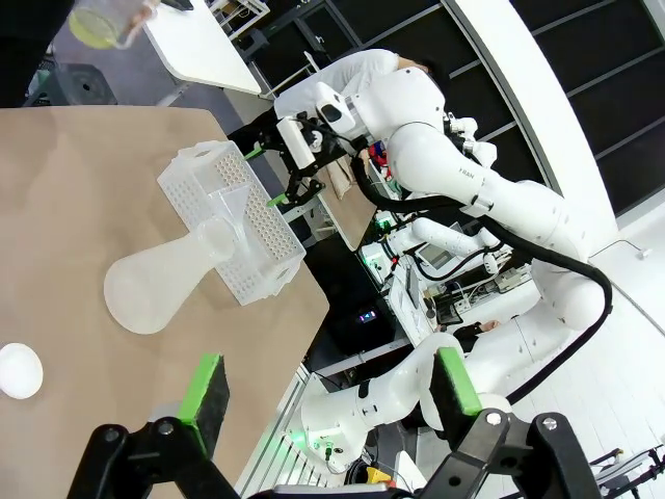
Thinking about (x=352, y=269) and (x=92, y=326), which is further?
(x=352, y=269)

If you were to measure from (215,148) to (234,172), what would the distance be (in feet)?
0.264

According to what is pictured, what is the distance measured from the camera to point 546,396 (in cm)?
263.9

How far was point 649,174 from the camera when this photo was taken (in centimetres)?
356.6

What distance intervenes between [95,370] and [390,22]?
4.779m

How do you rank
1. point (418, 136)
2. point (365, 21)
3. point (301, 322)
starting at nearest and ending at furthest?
point (418, 136) → point (301, 322) → point (365, 21)

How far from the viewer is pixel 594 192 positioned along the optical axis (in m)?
3.836

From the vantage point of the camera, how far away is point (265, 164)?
3.334 m

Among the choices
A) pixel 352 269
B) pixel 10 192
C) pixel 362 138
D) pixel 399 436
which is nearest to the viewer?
pixel 10 192

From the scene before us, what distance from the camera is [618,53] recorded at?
3095 millimetres

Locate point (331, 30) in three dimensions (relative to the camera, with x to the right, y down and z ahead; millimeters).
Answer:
(5, -2799, 4106)

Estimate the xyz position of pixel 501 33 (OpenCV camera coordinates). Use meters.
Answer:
(1.936, -2.529, 3.454)

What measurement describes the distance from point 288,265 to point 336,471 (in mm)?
499

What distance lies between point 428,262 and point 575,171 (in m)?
2.717

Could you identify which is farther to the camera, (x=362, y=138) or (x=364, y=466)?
(x=364, y=466)

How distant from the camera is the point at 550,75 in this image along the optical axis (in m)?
3.482

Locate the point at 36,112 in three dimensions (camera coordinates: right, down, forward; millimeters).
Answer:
(-416, -202, 385)

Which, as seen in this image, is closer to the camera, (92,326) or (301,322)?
(92,326)

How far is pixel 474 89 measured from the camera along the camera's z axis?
13.164ft

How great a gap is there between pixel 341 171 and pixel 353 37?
292.0 centimetres

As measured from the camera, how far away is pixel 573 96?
3498mm

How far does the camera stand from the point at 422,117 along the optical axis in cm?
53.4

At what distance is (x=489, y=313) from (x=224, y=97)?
3.742 meters
